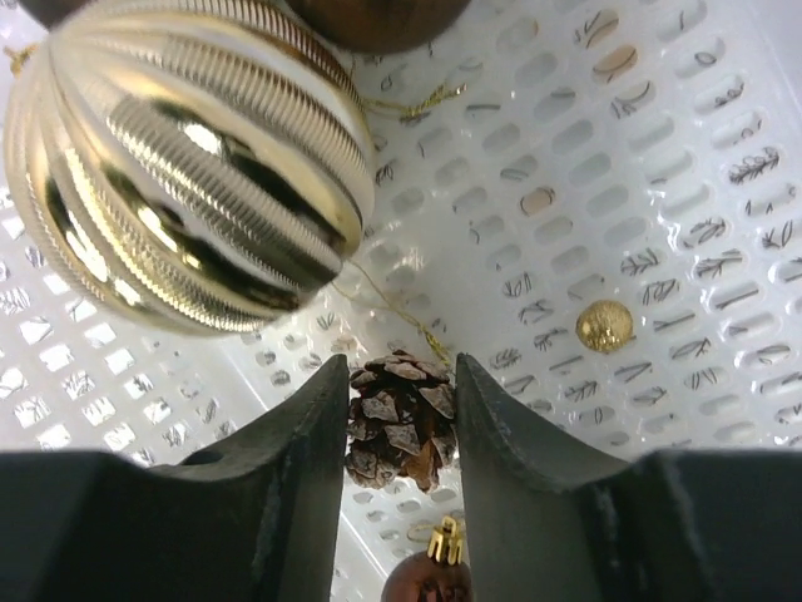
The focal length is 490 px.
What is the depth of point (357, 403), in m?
0.137
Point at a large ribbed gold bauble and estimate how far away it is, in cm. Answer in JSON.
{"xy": [182, 164], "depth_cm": 8.2}
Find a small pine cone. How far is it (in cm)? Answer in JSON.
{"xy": [396, 419], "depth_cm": 13.3}
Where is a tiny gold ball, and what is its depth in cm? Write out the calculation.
Pixel: (604, 324)
Edges: (583, 342), (628, 310)
Size in pixels = sqrt((628 - 583)**2 + (342 - 310)**2) = 55 px
Real size ~ 1.5 cm
Depth = focal length * real size / size in pixels = 490 * 1.5 / 55 = 13.4 cm
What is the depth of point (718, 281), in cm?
12.8
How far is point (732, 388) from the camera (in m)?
0.136
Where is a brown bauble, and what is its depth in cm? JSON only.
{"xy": [425, 580], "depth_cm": 16.7}
